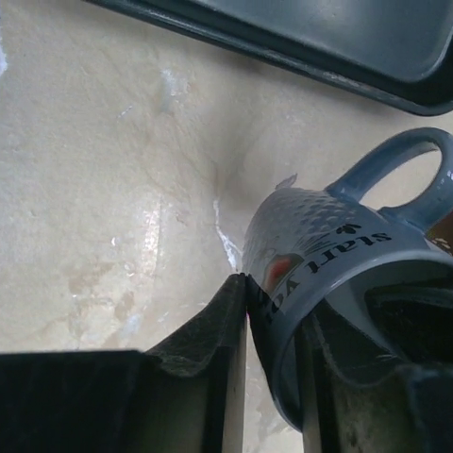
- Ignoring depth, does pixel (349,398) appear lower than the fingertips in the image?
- Yep
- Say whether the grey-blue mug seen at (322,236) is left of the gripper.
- Nope
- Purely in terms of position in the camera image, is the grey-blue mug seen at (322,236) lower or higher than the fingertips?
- Higher
